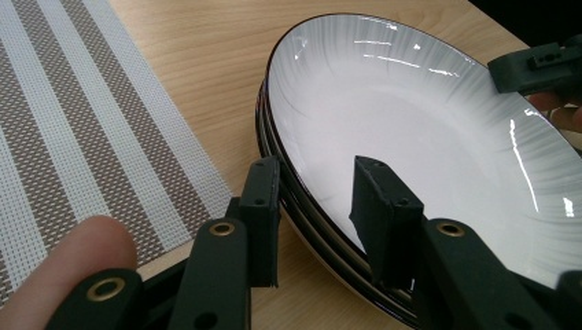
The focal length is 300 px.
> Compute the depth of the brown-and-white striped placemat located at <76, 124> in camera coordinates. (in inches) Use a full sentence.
Relative to the camera, the brown-and-white striped placemat located at <76, 124> sits at a depth of 5.3 inches.
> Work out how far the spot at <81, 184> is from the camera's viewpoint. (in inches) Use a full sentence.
From the lens, the spot at <81, 184> is about 4.8 inches away.
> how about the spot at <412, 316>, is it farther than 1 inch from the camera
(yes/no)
Yes.
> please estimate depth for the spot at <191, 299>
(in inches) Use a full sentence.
The distance from the camera to the spot at <191, 299> is 1.9 inches.
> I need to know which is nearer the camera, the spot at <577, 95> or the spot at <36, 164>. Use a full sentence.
Of the spot at <577, 95> and the spot at <36, 164>, the lower depth value goes to the spot at <36, 164>.
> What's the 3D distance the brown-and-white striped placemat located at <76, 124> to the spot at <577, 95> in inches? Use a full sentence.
In the real scene, the brown-and-white striped placemat located at <76, 124> and the spot at <577, 95> are separated by 12.3 inches, point to point.
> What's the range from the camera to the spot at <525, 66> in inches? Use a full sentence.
The camera is separated from the spot at <525, 66> by 7.2 inches.
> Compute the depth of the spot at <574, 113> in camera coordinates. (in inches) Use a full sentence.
The picture puts the spot at <574, 113> at a depth of 8.2 inches.
